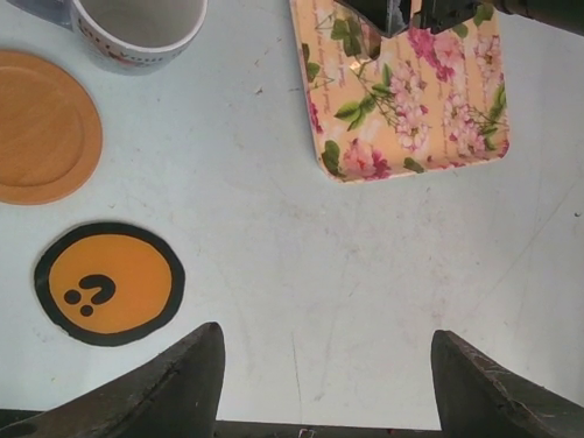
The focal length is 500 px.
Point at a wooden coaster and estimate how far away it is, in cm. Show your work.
Pixel: (11, 115)
Endpoints: (13, 51), (13, 203)
Apparent span = 203 − 51 = 152 px
True span ≈ 8.8 cm
Depth = focal length × true span / apparent span = 500 × 8.8 / 152 = 28.9 cm
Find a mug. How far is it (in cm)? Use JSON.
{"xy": [155, 28], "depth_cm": 30.6}
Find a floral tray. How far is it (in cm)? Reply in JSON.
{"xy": [406, 92], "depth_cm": 43.3}
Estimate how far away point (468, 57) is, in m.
0.47
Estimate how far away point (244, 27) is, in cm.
36.3
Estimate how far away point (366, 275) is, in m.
0.43
